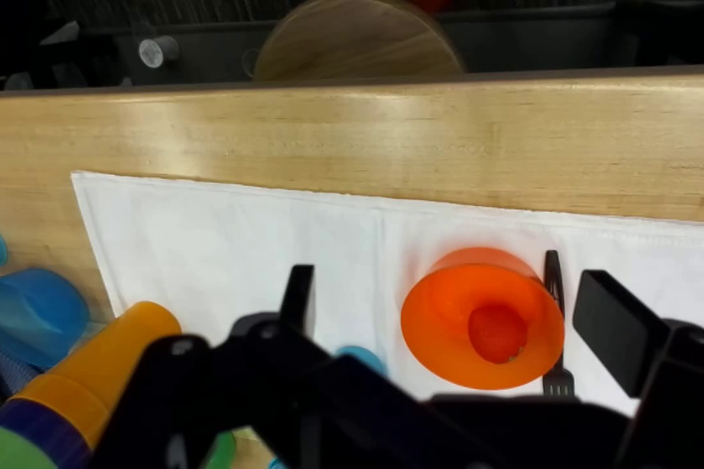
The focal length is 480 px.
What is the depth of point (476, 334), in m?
0.388
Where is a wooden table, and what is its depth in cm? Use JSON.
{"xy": [269, 143], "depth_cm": 39.3}
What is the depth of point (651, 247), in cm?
34.9
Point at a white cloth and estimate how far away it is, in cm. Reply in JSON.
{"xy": [237, 241], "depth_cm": 44.8}
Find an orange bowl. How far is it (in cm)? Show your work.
Location: (429, 325)
Edges: (431, 271), (537, 377)
Span in pixels = √((537 - 431)² + (377 - 271)²) = 150 px
Actual span ≈ 11.8 cm
Distance = focal length × actual span / span in pixels = 480 × 11.8 / 150 = 37.8 cm
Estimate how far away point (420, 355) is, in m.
0.398
